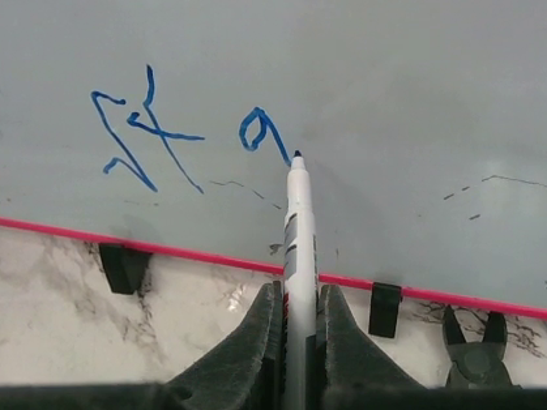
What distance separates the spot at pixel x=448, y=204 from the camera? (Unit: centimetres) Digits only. 19.0
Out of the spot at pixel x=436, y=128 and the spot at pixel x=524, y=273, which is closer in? spot at pixel x=436, y=128
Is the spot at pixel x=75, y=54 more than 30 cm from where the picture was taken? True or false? false
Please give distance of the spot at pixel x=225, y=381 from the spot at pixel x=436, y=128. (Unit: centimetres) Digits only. 12.2
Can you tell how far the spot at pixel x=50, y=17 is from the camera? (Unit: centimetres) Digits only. 20.1
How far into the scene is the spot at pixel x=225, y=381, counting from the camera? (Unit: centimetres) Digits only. 8.2
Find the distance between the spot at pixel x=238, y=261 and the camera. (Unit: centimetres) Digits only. 26.1
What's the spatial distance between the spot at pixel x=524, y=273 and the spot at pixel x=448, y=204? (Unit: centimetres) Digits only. 4.6
